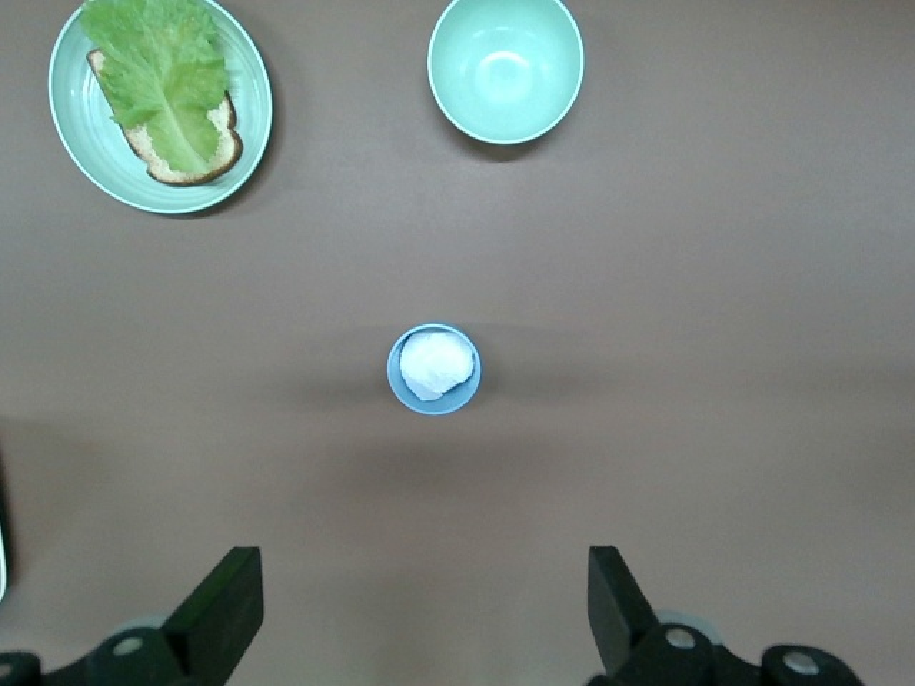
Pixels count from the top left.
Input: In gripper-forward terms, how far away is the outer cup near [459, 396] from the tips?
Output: Around 33.9cm.
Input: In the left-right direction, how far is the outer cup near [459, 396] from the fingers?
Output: Right: 0.8cm.
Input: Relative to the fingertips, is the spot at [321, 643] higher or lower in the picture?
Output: Lower.
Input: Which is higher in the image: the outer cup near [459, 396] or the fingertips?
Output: The outer cup near [459, 396].
